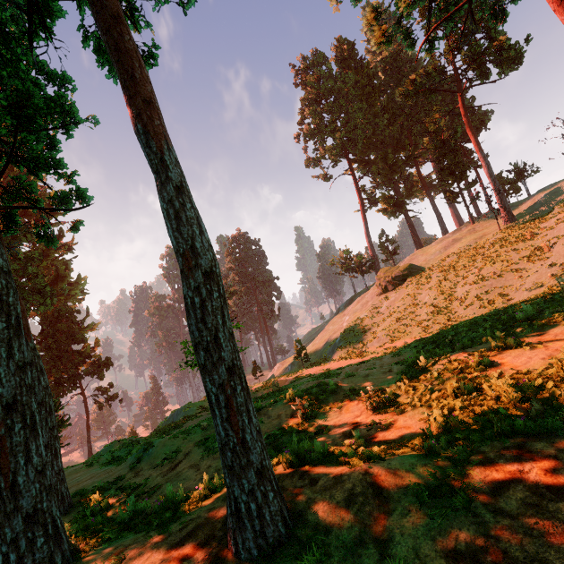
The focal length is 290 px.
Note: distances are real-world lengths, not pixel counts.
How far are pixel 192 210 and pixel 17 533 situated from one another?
18.7 ft

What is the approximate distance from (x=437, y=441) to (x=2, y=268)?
8.59 m

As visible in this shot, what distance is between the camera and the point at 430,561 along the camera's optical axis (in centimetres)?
305

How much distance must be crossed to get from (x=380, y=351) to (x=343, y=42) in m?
67.8

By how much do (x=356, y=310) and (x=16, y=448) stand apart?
4000 centimetres

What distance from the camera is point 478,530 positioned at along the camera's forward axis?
3.20 metres

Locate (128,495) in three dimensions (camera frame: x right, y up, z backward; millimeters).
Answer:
(-4840, -6732, -9067)

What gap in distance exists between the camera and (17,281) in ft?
102

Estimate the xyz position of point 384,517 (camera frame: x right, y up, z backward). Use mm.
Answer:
(1352, -3099, -3782)

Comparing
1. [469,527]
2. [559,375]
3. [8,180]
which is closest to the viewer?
[469,527]

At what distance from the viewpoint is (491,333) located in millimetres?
11106

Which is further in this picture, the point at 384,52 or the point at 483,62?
the point at 384,52

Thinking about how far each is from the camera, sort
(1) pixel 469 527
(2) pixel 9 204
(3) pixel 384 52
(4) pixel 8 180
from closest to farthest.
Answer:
1. (1) pixel 469 527
2. (2) pixel 9 204
3. (4) pixel 8 180
4. (3) pixel 384 52

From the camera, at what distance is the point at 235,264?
2794 inches

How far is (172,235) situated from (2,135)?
12.0 metres

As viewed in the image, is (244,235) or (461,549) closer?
(461,549)

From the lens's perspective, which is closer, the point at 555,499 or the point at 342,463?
the point at 555,499

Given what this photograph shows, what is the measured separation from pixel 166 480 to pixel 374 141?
6343 centimetres

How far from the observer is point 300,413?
32.7ft

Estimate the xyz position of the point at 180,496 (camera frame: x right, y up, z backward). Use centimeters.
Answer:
(-238, -503, -675)

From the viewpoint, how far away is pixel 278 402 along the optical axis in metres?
12.4

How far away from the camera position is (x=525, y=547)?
286 centimetres

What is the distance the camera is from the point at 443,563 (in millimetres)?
2988
